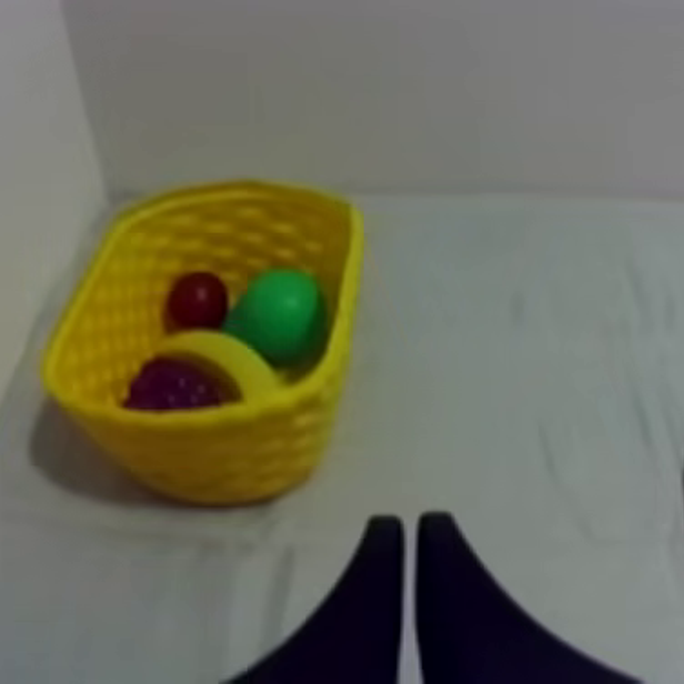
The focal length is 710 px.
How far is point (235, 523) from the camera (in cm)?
41.1
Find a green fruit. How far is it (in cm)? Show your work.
Position in the image: (275, 319)
Endpoints: (260, 353), (312, 278)
Apparent size = √((312 − 260)² + (353 − 278)²) = 91 px
Real size ≈ 6.3 cm
Distance = focal length × real size ÷ apparent size = 710 × 6.3 ÷ 91 = 49.2 cm
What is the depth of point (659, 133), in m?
0.60
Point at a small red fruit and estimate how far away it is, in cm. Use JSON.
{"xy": [195, 310], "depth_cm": 50.3}
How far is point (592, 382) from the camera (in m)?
0.48
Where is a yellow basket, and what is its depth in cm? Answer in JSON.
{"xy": [230, 455], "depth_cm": 36.7}
